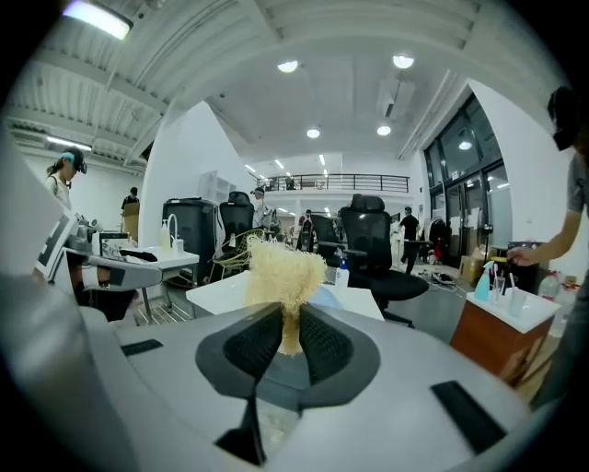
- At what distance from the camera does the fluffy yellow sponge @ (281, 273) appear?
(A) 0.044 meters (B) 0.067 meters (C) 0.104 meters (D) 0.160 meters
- (C)
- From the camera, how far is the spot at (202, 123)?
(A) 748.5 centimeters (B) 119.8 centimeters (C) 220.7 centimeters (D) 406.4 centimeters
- (C)
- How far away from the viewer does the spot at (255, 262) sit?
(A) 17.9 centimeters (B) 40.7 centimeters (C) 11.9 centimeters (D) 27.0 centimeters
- (C)
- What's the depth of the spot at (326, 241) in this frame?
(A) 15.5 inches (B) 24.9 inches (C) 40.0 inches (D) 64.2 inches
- (D)
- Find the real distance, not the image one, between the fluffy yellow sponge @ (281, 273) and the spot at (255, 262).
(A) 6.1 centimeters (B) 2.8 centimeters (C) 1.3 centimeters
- (B)
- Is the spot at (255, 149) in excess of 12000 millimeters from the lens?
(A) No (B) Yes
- (A)
